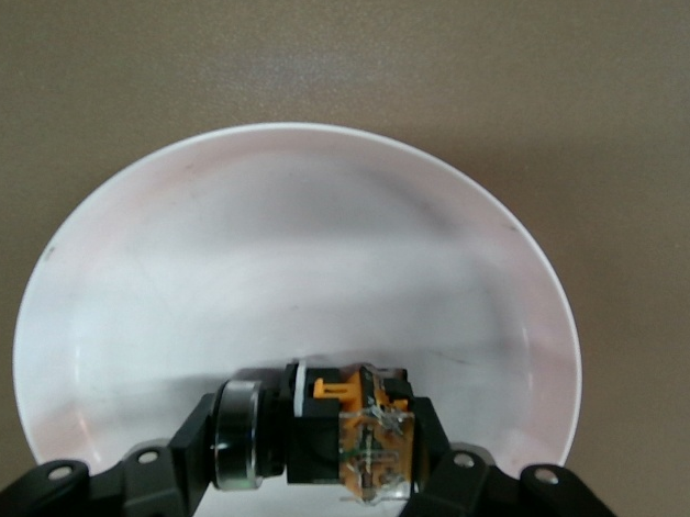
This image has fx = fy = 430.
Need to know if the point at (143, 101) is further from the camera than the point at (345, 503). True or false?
false
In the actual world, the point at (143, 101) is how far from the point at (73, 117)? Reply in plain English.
Just about 2 cm.
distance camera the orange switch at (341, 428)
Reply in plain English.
The orange switch at (341, 428) sits about 13 cm away.
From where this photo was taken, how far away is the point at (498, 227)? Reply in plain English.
13 cm or so.
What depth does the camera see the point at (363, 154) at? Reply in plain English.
It's roughly 12 cm from the lens.
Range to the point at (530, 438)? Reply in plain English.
Approximately 15 cm.
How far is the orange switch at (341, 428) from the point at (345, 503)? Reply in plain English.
Approximately 7 cm.
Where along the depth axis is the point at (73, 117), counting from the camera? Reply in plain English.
About 13 cm.
